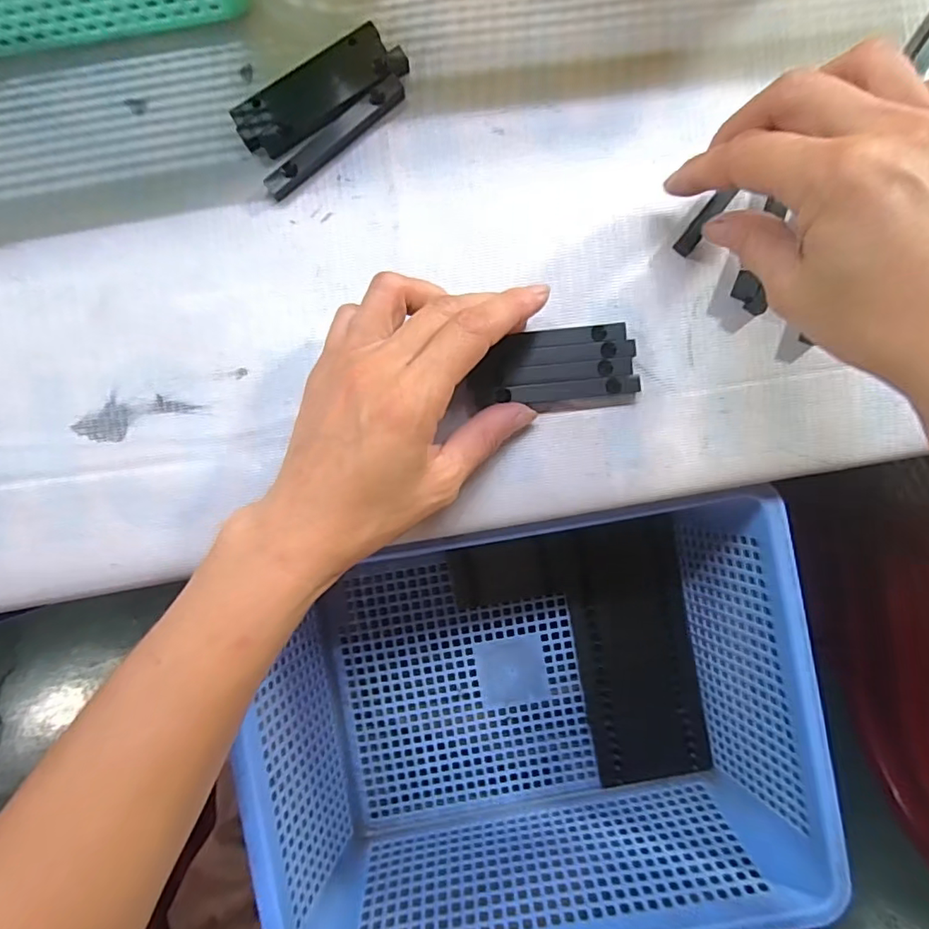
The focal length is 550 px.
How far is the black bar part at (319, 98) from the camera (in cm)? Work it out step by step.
Opposite edges: (246, 147), (400, 48)
Physical span ~ 8.3 cm
Apparent span = sqrt((400 - 246)**2 + (147 - 48)**2) = 183 px
Distance from the camera = focal length * physical span / apparent span = 550 * 8.3 / 183 = 24.9 cm
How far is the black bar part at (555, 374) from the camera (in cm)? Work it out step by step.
Opposite edges: (494, 380), (633, 368)
Physical span ~ 6.4 cm
Apparent span = sqrt((633 - 494)**2 + (380 - 368)**2) = 140 px
Distance from the camera = focal length * physical span / apparent span = 550 * 6.4 / 140 = 25.1 cm
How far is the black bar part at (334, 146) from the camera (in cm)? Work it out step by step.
Opposite edges: (268, 193), (402, 83)
Physical span ~ 7.9 cm
Apparent span = sqrt((402 - 268)**2 + (193 - 83)**2) = 173 px
Distance from the camera = focal length * physical span / apparent span = 550 * 7.9 / 173 = 25.1 cm
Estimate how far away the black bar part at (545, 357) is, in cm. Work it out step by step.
Opposite edges: (483, 358), (634, 350)
Physical span ~ 7.0 cm
Apparent span = sqrt((634 - 483)**2 + (358 - 350)**2) = 151 px
Distance from the camera = focal length * physical span / apparent span = 550 * 7.0 / 151 = 25.5 cm
